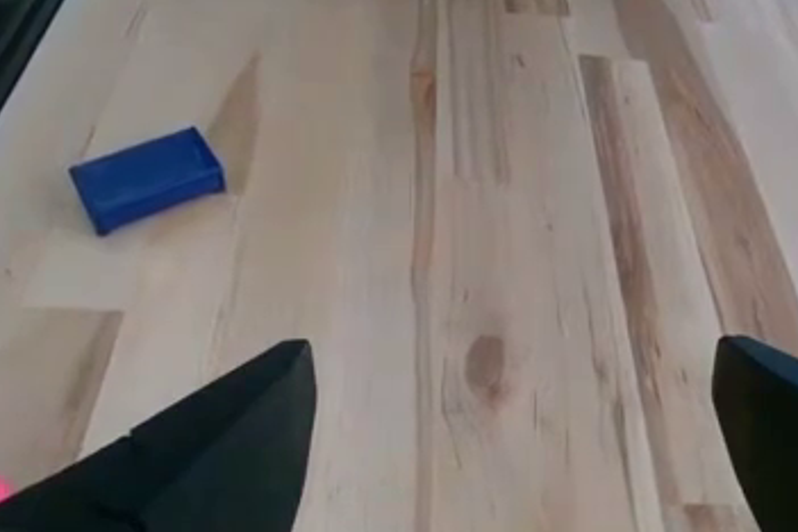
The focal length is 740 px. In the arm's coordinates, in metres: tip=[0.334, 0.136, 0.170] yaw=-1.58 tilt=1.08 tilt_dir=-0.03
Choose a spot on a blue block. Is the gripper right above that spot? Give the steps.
Blue block: pixel (139, 180)
Spot straight below the gripper: below the picture
Offset right in the picture ≈ -0.156 m
Offset up in the picture ≈ 0.186 m
Picture right, in the arm's axes = (cos(yaw), sin(yaw)) = (cos(-1.58), sin(-1.58)) = (-0.009, -1.000)
Picture up, in the arm's axes = (-sin(yaw), cos(yaw)) = (1.000, -0.009)
Move = offset right · picture right + offset up · picture up = -0.156 · (-0.009, -1.000) + 0.186 · (1.000, -0.009) = (0.187, 0.154) m
New position = tip + move = (0.334, 0.136) + (0.187, 0.154) = (0.521, 0.290) m
Distance to move = √(0.187² + 0.154²) = 0.242 m
Lined up (within 0.02 m)? 0.242 ≥ 0.02, so no
